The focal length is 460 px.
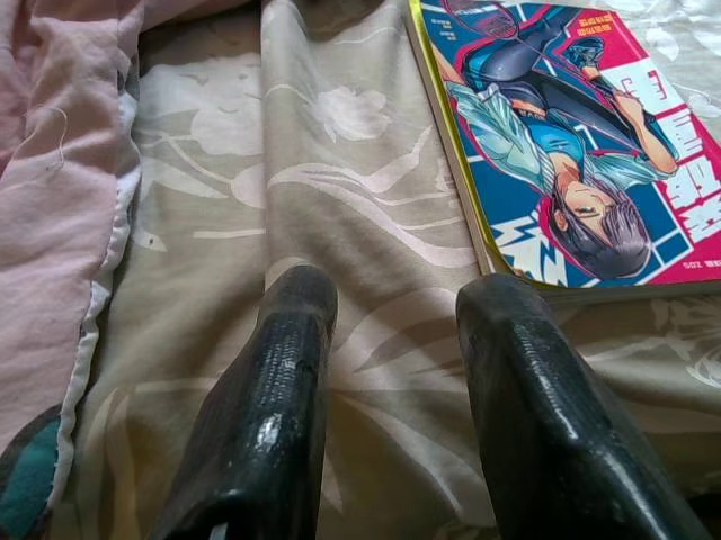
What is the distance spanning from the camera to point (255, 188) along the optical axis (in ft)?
0.660

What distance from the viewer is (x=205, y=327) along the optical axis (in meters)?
0.167

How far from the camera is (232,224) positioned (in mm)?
190

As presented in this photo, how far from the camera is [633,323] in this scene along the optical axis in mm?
191

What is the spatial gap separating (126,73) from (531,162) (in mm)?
188

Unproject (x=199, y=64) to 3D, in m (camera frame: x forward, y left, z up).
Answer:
(0.243, 0.088, 0.112)

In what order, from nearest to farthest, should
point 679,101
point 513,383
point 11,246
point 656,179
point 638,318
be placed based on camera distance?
point 513,383 → point 11,246 → point 638,318 → point 656,179 → point 679,101

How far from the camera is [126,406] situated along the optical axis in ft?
0.498

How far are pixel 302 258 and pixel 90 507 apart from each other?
110 mm

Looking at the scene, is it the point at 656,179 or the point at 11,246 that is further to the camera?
the point at 656,179

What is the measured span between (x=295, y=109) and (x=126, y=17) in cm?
8.6

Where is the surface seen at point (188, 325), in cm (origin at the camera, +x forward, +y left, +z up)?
(16.6, 6.4, -2.0)

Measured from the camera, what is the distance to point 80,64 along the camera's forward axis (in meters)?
0.186

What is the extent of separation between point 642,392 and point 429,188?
0.414 ft

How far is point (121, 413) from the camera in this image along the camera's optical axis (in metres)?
0.151

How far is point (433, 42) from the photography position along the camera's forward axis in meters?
0.246

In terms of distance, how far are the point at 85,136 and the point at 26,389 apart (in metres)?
0.102

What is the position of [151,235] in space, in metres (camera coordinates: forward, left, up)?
(0.186, 0.087, 0.015)

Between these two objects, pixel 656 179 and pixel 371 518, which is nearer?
pixel 371 518

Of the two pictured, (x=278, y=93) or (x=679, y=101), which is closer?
(x=278, y=93)

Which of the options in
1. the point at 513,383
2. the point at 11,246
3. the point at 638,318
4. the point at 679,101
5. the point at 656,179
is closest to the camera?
the point at 513,383

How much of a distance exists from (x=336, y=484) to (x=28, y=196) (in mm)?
160

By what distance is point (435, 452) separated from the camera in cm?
17.7
